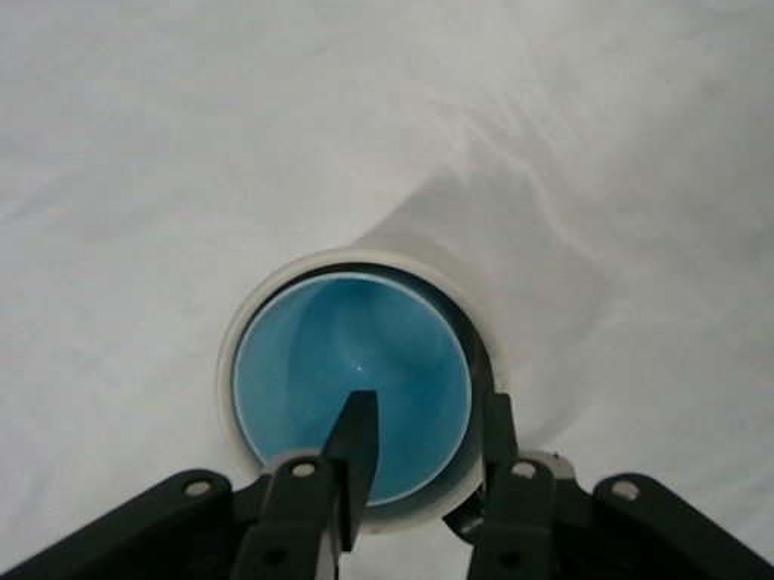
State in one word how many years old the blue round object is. Unknown
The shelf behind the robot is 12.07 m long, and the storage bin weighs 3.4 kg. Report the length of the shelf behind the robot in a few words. 12.07 m
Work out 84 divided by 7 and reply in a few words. It is 12
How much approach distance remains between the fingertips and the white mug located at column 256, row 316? 1.8 cm
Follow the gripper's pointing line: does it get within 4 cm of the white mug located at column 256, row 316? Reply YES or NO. NO
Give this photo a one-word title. Nested
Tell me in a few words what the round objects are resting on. a wrinkled white cloth
